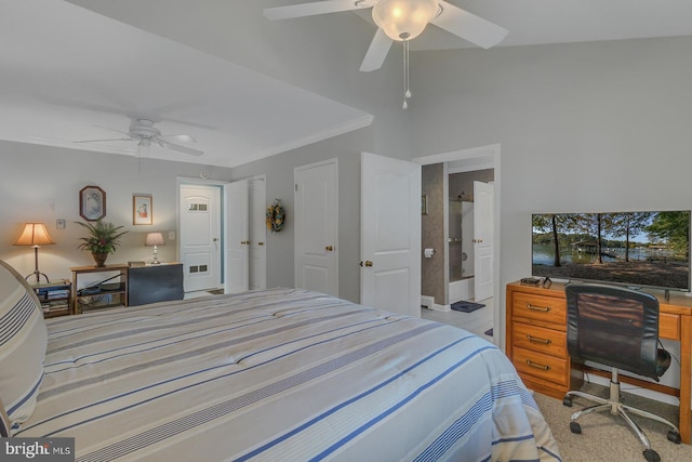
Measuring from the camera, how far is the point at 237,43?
7.47 ft

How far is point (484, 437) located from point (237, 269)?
4.61 meters

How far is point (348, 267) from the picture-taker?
3490 millimetres

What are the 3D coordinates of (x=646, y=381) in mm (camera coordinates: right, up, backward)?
(2215, -1109, -2371)

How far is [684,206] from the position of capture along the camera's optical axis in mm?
2219

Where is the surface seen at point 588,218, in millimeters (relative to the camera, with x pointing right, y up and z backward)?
(1870, 100, -2475)

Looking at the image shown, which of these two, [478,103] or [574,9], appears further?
[478,103]

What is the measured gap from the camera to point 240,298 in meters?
2.05

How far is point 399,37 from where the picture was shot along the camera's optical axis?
1683 mm

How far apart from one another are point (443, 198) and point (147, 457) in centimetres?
452

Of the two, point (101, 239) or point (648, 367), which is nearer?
point (648, 367)

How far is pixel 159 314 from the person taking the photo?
5.45 ft

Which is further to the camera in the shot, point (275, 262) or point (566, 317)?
point (275, 262)

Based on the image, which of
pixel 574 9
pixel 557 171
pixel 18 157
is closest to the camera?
pixel 574 9

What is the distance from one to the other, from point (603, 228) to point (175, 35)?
10.7ft

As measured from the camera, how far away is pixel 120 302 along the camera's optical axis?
14.3 feet

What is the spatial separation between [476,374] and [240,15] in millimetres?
2641

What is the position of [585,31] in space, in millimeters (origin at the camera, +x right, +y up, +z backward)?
(1829, 1519, -2453)

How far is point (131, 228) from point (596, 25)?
5.64 m

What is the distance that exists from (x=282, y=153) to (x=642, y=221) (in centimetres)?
384

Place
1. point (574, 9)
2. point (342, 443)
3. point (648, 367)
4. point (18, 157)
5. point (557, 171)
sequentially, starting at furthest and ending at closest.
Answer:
point (18, 157) > point (557, 171) > point (574, 9) > point (648, 367) > point (342, 443)

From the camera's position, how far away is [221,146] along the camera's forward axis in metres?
4.46

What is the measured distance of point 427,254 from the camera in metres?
4.82
